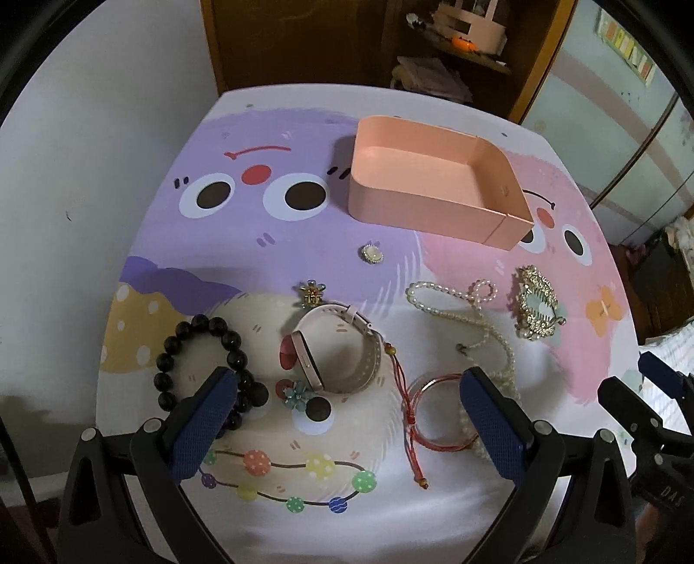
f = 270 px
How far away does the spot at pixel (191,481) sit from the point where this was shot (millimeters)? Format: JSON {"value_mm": 140}
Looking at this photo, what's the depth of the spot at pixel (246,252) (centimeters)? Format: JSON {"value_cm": 21.9}
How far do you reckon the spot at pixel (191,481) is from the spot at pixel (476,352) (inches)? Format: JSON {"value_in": 9.8}
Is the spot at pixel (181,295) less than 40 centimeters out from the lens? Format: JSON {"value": true}
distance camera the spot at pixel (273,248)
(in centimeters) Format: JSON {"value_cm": 22.2}
